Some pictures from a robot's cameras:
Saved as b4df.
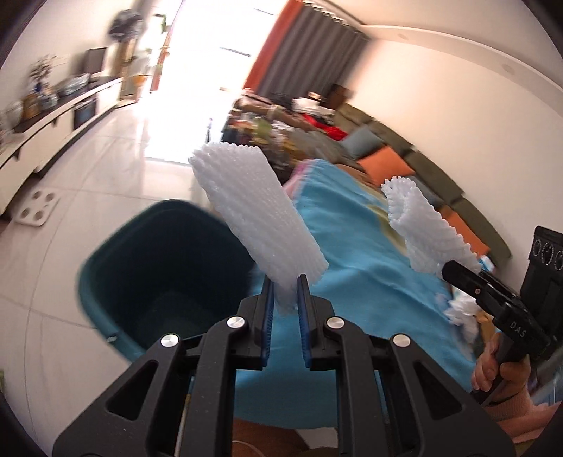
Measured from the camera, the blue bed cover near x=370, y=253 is 12.0 inches away.
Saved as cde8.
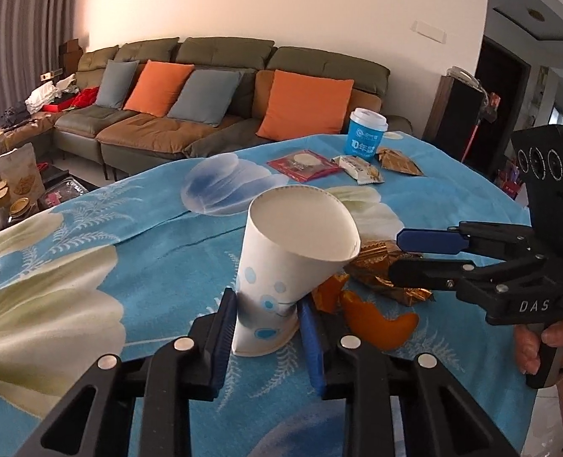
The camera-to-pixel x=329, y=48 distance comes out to 58.0 inches.
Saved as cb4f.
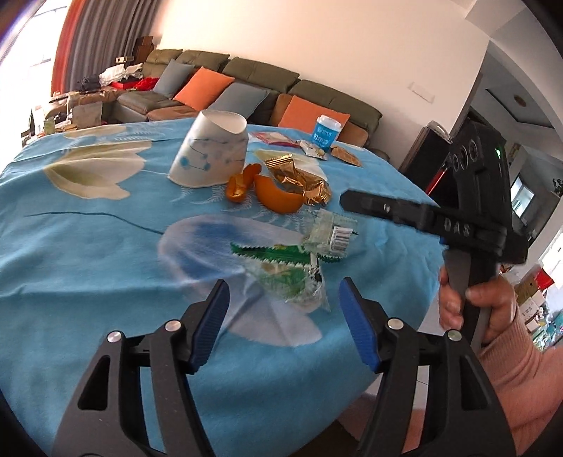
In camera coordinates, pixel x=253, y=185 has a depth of 8.9 inches.
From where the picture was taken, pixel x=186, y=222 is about 6.3 inches away.
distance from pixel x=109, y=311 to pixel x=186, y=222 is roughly 3.7 inches
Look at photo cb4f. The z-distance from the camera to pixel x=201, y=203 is 7.2 inches.
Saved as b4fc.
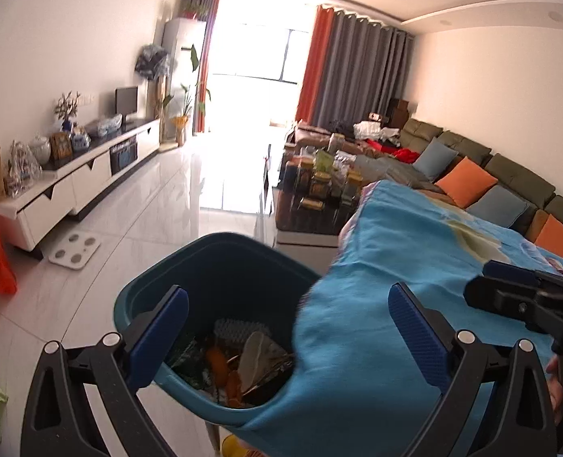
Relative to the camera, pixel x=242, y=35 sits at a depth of 121.9 inches.
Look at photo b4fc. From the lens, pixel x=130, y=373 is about 2.3 inches away.
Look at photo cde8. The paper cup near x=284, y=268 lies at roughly 3.4 inches from the camera.
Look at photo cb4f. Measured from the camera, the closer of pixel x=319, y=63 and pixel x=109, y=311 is pixel x=109, y=311.
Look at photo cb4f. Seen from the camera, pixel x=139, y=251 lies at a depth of 4.8 inches.
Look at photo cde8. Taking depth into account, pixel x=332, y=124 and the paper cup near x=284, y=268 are 54.0 inches apart.
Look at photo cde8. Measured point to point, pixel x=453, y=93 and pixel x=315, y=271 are 68.8 inches apart.
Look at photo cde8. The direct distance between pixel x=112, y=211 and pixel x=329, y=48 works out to 72.9 inches.
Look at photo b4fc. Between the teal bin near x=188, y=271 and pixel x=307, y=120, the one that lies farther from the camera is pixel x=307, y=120.
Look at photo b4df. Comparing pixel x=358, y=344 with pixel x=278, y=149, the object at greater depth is pixel x=278, y=149.
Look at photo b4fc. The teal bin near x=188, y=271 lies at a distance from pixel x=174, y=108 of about 132.9 inches.
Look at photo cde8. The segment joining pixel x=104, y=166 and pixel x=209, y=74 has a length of 34.6 inches.
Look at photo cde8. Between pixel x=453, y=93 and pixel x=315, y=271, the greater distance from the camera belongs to pixel x=453, y=93.
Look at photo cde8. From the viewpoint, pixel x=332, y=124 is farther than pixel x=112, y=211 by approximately 43.9 inches.
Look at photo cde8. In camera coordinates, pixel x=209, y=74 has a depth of 54.9 inches.
